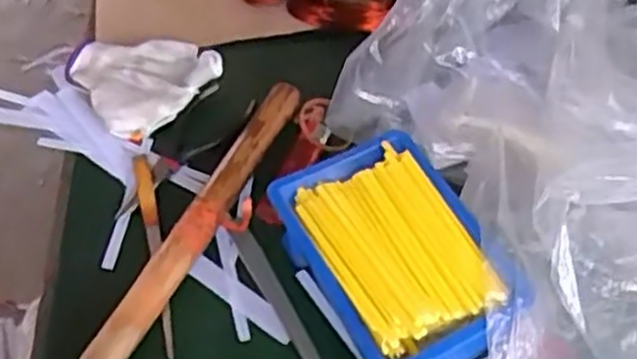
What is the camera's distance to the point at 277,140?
564 millimetres

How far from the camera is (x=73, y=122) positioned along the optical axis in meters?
0.587

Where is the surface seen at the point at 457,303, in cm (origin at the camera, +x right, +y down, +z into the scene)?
(7.5, 6.7, 41.5)

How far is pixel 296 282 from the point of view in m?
0.492

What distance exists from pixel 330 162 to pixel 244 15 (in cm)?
24.6

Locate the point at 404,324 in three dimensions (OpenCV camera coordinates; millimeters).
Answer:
(45, 77, 408)

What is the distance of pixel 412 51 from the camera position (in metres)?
0.503

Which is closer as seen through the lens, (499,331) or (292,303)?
(499,331)

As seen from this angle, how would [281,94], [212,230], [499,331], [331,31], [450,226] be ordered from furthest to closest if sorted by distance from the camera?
[331,31] > [281,94] > [212,230] > [450,226] > [499,331]

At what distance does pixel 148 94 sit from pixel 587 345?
0.352 meters

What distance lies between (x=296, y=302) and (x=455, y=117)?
0.157 metres

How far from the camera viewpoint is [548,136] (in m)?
0.477

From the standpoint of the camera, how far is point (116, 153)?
1.856 ft

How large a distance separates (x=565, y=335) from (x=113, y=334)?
258 mm

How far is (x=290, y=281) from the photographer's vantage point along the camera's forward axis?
1.615ft

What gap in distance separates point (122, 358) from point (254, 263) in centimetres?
9.8

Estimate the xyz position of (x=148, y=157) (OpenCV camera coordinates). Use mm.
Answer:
(-121, -16, 564)

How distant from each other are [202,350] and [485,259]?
0.582 ft

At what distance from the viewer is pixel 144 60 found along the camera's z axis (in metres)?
0.600

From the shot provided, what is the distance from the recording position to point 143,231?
51.9 centimetres

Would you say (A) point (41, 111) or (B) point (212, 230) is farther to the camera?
(A) point (41, 111)

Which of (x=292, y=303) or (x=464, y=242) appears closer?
(x=464, y=242)

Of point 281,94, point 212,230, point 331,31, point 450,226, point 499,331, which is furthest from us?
point 331,31
